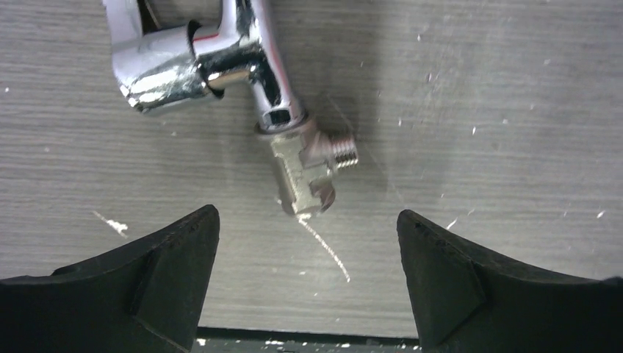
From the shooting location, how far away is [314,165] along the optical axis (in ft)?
0.430

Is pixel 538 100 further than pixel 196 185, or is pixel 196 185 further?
pixel 196 185

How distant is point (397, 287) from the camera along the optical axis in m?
0.207

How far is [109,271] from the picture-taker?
74 mm

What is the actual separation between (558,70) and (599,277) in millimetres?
150

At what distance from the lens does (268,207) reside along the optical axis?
0.172 m

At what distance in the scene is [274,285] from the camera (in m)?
0.209

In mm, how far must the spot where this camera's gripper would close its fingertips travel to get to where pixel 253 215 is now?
39

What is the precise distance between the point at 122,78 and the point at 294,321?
19.4 centimetres

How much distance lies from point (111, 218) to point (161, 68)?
0.114m

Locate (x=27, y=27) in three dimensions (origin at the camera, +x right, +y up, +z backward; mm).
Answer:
(-112, 59, -124)

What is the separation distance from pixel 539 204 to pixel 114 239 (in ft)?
0.790

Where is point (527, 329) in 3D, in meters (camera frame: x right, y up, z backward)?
(0.042, -0.029, -0.061)

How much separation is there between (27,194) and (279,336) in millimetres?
187

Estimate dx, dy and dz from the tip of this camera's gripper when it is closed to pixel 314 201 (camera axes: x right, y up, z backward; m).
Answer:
(0.004, 0.008, 0.010)

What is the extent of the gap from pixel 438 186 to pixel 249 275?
0.127m

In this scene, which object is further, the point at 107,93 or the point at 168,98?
the point at 107,93

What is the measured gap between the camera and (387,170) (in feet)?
0.515

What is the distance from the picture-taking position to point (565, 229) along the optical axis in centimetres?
17.6

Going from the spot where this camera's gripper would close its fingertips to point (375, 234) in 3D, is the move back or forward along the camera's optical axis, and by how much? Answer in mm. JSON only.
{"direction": "forward", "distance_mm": 32}

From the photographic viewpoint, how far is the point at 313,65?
0.426 feet

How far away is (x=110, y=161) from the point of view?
15.8cm

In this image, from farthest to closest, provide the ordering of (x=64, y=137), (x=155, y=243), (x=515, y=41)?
(x=64, y=137)
(x=515, y=41)
(x=155, y=243)

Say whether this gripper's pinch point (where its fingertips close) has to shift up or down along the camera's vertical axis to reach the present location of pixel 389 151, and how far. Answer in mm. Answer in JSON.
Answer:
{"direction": "up", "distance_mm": 31}

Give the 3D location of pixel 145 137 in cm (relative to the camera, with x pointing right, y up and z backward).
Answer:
(-7.9, 1.9, -15.0)

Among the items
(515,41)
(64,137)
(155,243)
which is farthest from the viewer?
(64,137)

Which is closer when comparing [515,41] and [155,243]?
[155,243]
